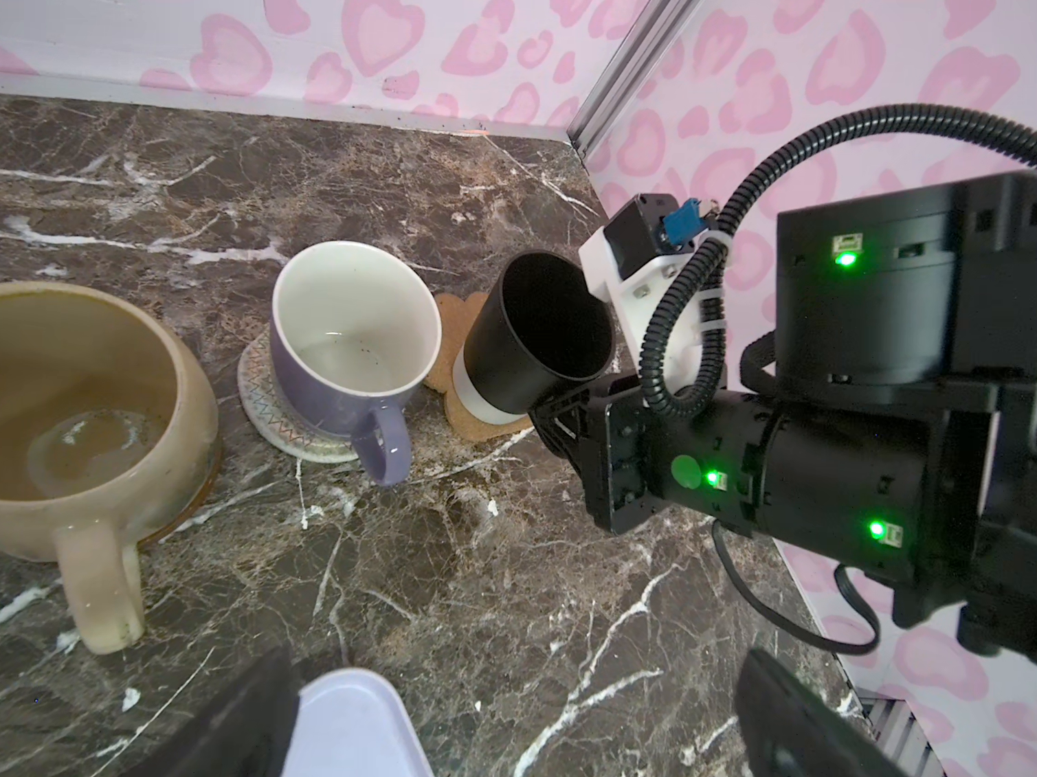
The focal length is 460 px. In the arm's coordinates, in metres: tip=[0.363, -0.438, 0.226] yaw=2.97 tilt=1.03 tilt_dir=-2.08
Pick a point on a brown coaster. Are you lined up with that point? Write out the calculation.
Brown coaster: at (458, 310)
Going straight down, the gripper lands at: (332, 672)
Error right in the image ≈ 0.060 m
Error up in the image ≈ 0.250 m
Image right, in the arm's axes = (cos(yaw), sin(yaw)) = (cos(2.97), sin(2.97)) = (-0.985, 0.171)
Image up, in the arm's axes = (-sin(yaw), cos(yaw)) = (-0.171, -0.985)
Move = error right · image right + error up · image up = 0.060 · (-0.985, 0.171) + 0.250 · (-0.171, -0.985) = (-0.102, -0.236) m
New position = tip + move = (0.363, -0.438) + (-0.102, -0.236) = (0.261, -0.674) m
Distance to move = √((-0.102)² + (-0.236)²) = 0.257 m
Lined up (within 0.02 m)? 0.257 ≥ 0.02, so no
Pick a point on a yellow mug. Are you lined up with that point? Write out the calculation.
Yellow mug: at (46, 410)
Going straight down, the gripper lands at: (332, 672)
Error right in the image ≈ -0.156 m
Error up in the image ≈ 0.110 m
Image right, in the arm's axes = (cos(yaw), sin(yaw)) = (cos(2.97), sin(2.97)) = (-0.985, 0.171)
Image up, in the arm's axes = (-sin(yaw), cos(yaw)) = (-0.171, -0.985)
Move = error right · image right + error up · image up = -0.156 · (-0.985, 0.171) + 0.110 · (-0.171, -0.985) = (0.135, -0.135) m
New position = tip + move = (0.363, -0.438) + (0.135, -0.135) = (0.498, -0.573) m
Distance to move = √(0.135² + (-0.135)²) = 0.191 m
Lined up (within 0.02 m)? 0.191 ≥ 0.02, so no
